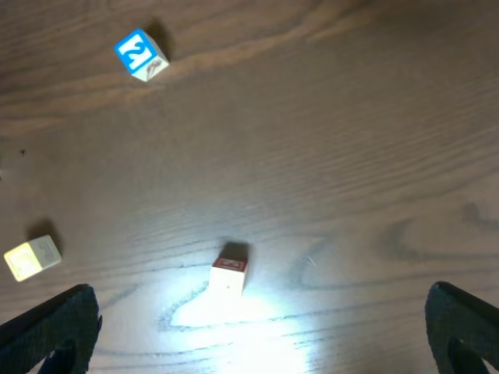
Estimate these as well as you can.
<question>Depth estimate for the block @ 34,256, please. [centimetres] Digits only.</question>
<answer>31.5</answer>
<question>Tell me the width of the block @ 34,256 in the real world. [centimetres] Digits only.</question>
<answer>2.9</answer>
